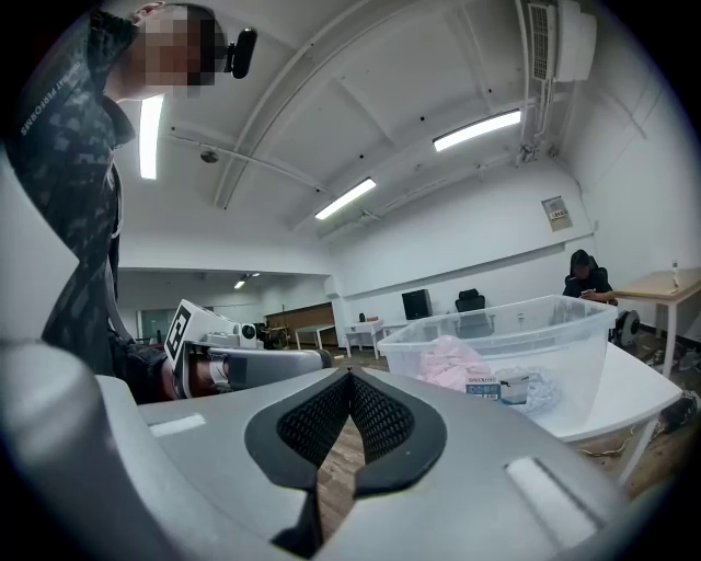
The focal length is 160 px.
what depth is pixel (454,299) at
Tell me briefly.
The depth at pixel (454,299) is 281 cm.

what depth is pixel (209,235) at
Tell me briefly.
The depth at pixel (209,235) is 228 cm.

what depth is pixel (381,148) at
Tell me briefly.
The depth at pixel (381,148) is 214 cm.

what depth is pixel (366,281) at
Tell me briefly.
The depth at pixel (366,281) is 395 cm.

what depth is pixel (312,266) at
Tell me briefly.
The depth at pixel (312,266) is 397 cm.

